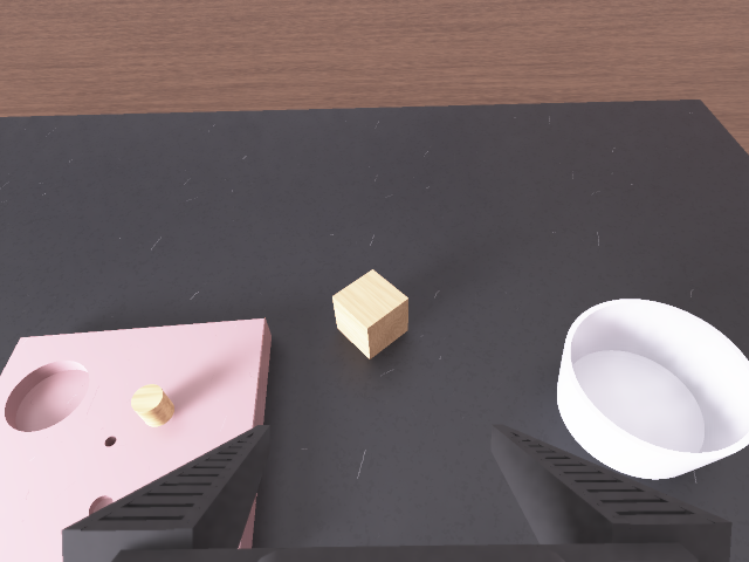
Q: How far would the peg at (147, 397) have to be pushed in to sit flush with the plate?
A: 0.6 inches
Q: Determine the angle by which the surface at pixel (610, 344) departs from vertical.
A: 10°
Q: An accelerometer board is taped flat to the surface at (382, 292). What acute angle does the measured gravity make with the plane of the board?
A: 90°
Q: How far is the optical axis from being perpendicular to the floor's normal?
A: 48°
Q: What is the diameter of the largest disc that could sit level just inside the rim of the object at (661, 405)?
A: 3.1 inches
